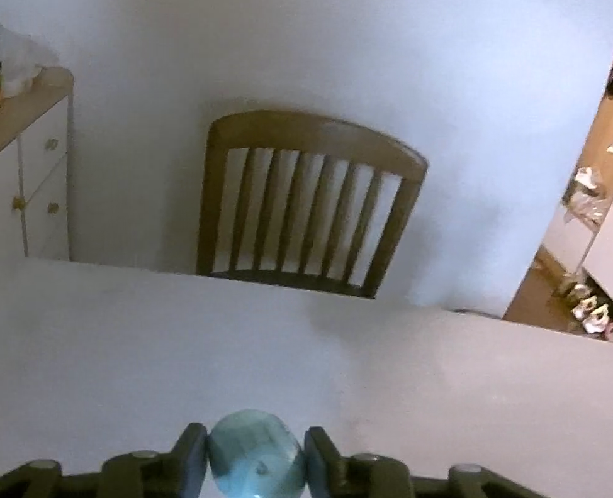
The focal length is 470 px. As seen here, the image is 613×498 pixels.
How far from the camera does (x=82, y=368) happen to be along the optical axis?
28.1cm

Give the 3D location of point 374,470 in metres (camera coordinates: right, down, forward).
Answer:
(0.016, 0.048, 0.094)

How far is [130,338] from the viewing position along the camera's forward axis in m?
0.317

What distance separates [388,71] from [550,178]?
556 millimetres

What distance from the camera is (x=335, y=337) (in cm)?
37.4

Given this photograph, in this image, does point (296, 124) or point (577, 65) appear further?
point (577, 65)

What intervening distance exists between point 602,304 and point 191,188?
2.221 metres

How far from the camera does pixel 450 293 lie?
131.9 cm

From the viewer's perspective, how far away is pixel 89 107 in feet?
2.896

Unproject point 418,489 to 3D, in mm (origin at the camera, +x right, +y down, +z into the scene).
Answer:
(25, 49, 87)

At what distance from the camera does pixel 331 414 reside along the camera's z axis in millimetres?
303

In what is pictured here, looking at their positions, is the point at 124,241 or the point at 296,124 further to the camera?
the point at 124,241

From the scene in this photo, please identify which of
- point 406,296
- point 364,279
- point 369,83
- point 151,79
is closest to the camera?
point 151,79

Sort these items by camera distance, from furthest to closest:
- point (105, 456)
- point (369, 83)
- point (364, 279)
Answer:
point (364, 279) → point (369, 83) → point (105, 456)

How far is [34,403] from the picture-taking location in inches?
9.60

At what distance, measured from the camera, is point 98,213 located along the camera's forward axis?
101.1cm

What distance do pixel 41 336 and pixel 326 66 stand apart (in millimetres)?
817

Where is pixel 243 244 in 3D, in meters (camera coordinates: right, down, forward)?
(-0.132, -0.009, 0.993)

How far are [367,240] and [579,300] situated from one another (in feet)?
5.847

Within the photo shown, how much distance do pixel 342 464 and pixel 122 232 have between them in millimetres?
1045

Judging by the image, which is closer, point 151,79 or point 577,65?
point 151,79

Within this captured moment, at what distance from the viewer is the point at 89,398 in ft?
0.858

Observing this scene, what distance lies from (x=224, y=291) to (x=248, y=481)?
278mm
